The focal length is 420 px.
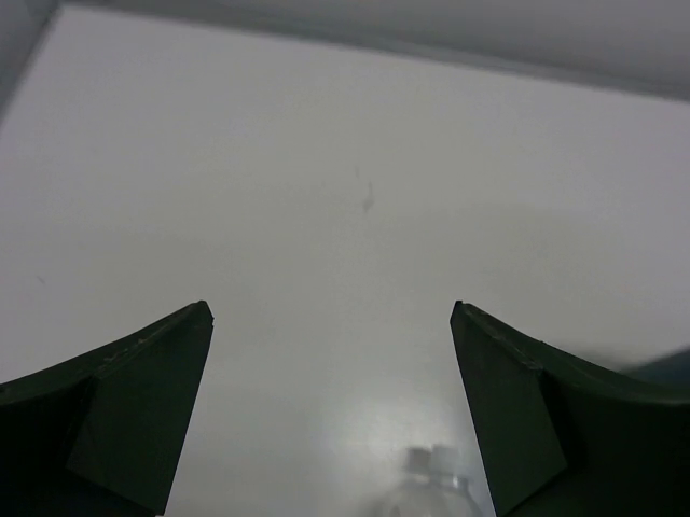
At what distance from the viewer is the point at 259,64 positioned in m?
0.48

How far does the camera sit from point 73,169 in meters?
0.39

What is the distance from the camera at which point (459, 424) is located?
334 millimetres

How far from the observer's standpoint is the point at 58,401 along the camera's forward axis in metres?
0.07

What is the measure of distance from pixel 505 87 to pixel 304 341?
1.311 ft

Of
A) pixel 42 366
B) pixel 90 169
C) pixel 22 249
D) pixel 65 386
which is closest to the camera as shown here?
pixel 65 386

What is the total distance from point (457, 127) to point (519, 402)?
0.43 m

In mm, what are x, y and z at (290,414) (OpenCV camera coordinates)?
(-45, 118, 321)

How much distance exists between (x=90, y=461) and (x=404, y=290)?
12.39 inches

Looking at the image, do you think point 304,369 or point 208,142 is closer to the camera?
point 304,369

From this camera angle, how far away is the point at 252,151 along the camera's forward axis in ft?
1.39

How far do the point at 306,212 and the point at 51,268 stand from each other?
22.0cm

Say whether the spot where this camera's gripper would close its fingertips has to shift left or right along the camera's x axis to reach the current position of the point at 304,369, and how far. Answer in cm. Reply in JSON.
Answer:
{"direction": "left", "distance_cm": 2.9}

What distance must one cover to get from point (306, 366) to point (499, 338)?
0.832ft

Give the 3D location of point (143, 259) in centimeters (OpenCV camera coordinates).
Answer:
(-17.6, 0.0, 36.0)

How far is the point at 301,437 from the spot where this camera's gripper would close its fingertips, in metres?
0.20

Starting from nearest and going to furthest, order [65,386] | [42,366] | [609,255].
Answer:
[65,386] < [42,366] < [609,255]

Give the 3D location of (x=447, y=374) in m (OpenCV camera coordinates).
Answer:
(0.082, 0.096, 0.351)

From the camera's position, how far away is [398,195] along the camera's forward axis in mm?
424

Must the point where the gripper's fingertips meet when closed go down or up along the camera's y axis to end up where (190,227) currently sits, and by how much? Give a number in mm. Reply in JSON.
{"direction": "up", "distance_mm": 47}

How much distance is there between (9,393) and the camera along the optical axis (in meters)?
0.07

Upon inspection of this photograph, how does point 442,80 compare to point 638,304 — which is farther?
point 442,80

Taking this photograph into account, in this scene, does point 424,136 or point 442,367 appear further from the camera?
point 424,136

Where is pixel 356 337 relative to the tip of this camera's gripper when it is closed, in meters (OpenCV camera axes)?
(0.013, 0.047, 0.205)

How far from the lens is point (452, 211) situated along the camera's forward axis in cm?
42.4

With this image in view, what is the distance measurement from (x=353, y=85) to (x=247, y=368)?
1.101 ft

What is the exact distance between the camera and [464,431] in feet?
1.09
